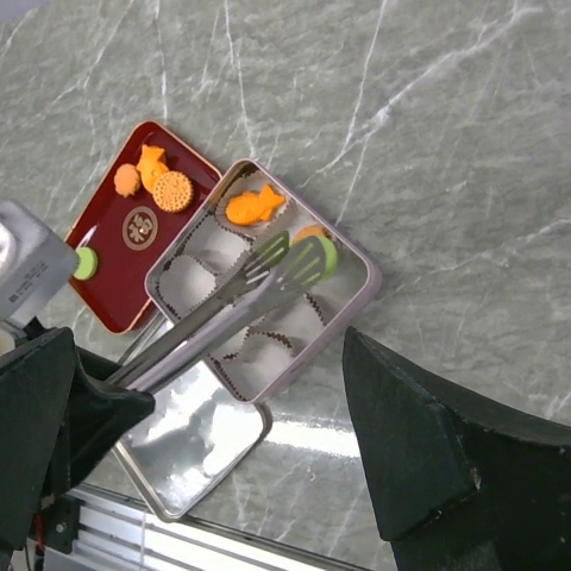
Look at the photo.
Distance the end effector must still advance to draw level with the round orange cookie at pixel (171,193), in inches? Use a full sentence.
To be level with the round orange cookie at pixel (171,193), the gripper must still advance 13.8 inches.
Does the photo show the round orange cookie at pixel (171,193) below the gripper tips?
No.
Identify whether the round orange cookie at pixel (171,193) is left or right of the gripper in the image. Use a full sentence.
Relative to the end effector, the round orange cookie at pixel (171,193) falls on the left.
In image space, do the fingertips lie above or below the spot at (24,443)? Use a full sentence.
In the frame, the fingertips are above the spot at (24,443).
